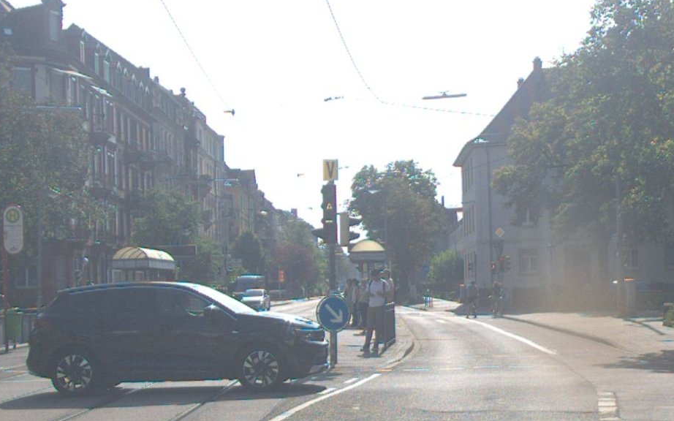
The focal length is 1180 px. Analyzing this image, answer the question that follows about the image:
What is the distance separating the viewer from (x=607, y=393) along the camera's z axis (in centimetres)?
1572

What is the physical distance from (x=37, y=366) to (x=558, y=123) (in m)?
52.9

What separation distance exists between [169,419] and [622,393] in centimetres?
609

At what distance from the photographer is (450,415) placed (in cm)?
1355

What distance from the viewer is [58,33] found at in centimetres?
7749

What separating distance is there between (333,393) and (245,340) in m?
1.73

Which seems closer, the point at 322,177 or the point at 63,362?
the point at 63,362

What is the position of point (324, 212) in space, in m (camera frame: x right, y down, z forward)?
(-0.24, 0.04, 22.55)

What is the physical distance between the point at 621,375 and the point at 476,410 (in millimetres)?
5284

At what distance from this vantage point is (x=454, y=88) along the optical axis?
44.5m

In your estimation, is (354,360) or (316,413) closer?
(316,413)

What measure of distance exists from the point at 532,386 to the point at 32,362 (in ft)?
23.9

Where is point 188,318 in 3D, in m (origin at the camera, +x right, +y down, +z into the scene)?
(-2.14, 1.49, 17.33)

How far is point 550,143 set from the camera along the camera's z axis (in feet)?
250

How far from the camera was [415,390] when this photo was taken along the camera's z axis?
54.5ft

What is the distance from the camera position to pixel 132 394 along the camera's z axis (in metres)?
17.4

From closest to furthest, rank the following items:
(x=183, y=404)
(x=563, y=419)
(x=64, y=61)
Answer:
(x=563, y=419), (x=183, y=404), (x=64, y=61)

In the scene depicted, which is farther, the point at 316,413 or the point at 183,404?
the point at 183,404

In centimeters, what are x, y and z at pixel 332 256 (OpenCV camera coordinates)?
(-9, 84, 2261)

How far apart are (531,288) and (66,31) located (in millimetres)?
35312

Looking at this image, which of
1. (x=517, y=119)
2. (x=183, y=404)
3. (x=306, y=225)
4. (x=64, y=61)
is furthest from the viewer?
(x=64, y=61)

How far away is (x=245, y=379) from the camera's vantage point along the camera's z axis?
17241 mm

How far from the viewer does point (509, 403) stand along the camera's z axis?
14.7 m
